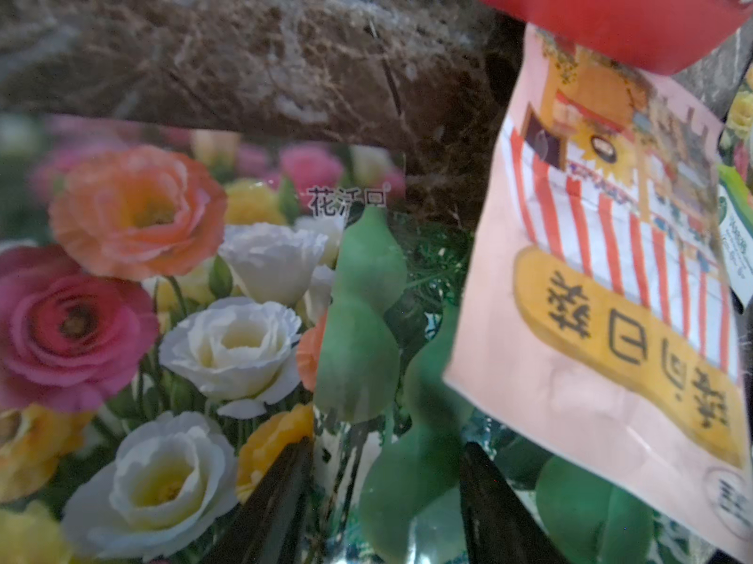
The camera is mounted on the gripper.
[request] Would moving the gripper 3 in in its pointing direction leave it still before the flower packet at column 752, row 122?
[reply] Yes.
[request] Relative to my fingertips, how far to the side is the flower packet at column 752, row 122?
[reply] 25.1 cm to the right, more or less.
